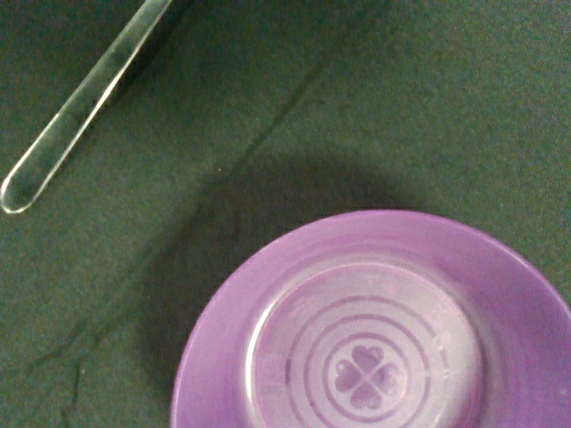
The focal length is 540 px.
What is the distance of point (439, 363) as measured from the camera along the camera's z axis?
19.4cm

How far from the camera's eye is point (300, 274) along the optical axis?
19.1 centimetres

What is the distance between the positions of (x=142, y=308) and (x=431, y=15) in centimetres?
14.9

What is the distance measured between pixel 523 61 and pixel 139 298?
0.534 feet

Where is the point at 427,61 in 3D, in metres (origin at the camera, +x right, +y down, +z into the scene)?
(0.051, -0.056, 0.197)

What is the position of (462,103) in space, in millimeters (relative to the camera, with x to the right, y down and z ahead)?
(63, -40, 196)

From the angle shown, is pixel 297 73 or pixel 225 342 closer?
pixel 225 342

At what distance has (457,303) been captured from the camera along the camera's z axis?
193mm

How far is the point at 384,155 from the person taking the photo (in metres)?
0.197

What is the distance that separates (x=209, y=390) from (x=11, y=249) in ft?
0.306

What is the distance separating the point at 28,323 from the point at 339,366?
0.376ft

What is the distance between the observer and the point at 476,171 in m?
0.196

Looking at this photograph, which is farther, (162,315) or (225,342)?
(162,315)

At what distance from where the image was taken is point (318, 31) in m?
0.198

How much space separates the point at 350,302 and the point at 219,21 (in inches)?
4.44

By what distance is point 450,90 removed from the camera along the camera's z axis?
0.196m

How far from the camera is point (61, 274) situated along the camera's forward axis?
201 mm

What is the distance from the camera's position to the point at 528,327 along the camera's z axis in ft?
0.551

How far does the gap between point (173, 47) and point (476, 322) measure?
5.77 inches

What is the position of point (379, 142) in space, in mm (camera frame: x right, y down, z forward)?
(34, -26, 197)
